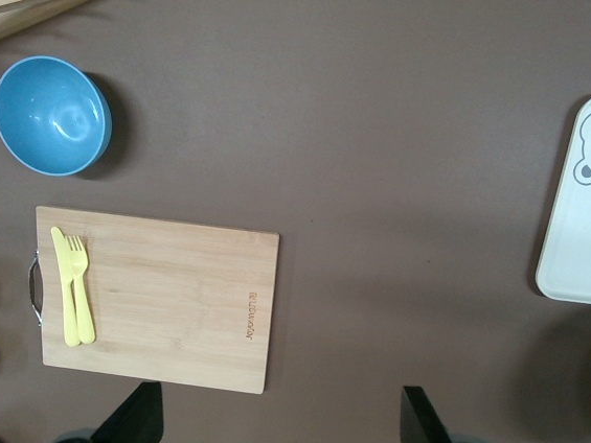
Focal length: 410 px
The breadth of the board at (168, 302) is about 32.5 cm.
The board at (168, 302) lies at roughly 56.3 cm from the camera.
